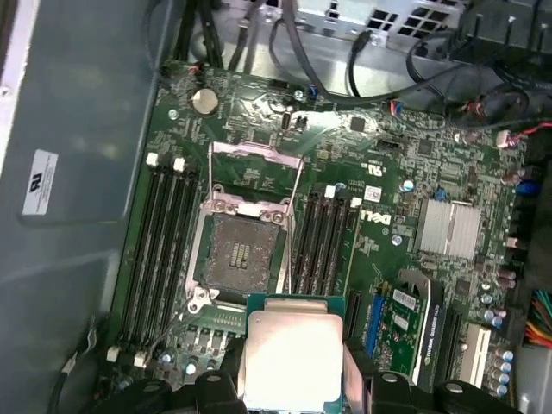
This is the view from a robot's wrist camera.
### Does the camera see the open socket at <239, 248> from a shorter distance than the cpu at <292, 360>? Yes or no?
no

